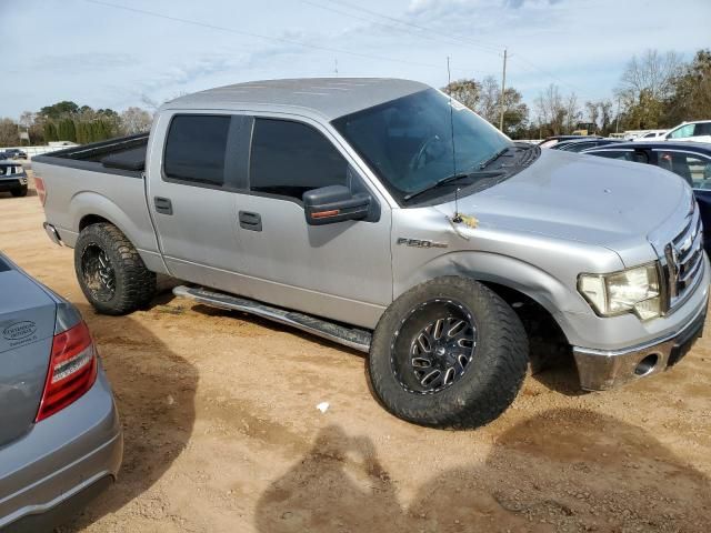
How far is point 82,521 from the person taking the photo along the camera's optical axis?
277 cm

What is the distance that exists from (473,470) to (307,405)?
1176mm

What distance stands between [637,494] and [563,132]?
5661 cm

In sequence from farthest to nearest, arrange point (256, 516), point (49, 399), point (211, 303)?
point (211, 303), point (256, 516), point (49, 399)

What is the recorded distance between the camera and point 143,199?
488 centimetres

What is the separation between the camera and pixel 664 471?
2.88 meters

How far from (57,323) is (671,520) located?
8.70 feet

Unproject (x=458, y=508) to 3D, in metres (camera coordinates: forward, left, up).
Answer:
(2.71, -0.47, -1.09)

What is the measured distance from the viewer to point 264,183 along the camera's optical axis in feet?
13.5

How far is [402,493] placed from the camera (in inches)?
112

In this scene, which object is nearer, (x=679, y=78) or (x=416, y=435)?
(x=416, y=435)

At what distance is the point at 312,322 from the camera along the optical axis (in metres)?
4.15

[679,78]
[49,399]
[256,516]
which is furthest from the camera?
[679,78]

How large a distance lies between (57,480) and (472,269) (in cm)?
219

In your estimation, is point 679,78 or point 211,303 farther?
point 679,78

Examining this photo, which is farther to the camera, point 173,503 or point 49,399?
point 173,503

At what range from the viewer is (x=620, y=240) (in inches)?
113

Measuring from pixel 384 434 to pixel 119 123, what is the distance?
74.1 meters

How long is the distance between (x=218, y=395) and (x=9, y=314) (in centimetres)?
189

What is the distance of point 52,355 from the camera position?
2281 millimetres

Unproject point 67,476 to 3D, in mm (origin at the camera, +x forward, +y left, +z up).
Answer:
(2252, 1085, -792)

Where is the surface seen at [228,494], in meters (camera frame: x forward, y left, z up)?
(2.92, 0.62, -1.11)

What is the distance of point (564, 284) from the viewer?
2.95 m
